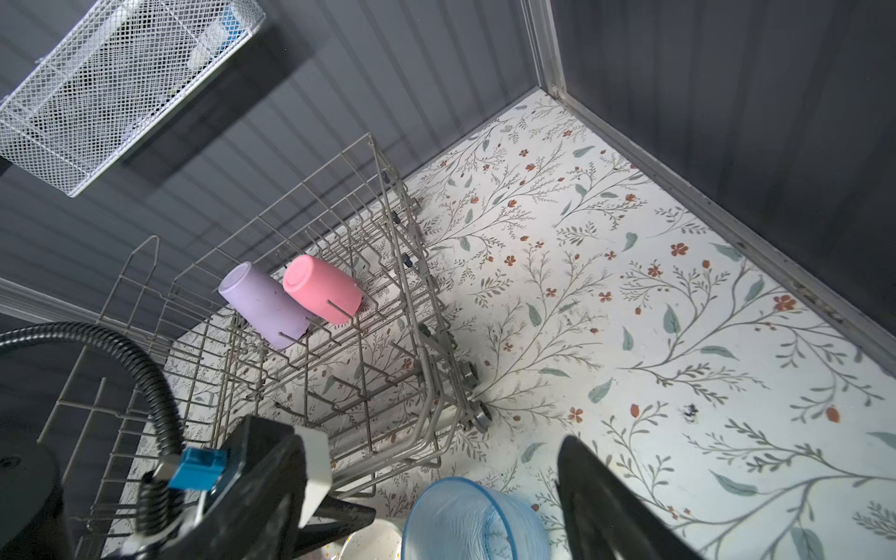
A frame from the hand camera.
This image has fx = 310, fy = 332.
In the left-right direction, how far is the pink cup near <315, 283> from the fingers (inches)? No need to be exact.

6 in left

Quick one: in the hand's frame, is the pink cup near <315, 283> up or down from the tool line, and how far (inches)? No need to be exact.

5 in down

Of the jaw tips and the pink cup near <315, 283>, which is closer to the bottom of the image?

the jaw tips

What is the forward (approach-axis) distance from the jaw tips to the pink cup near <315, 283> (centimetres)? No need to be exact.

33 cm

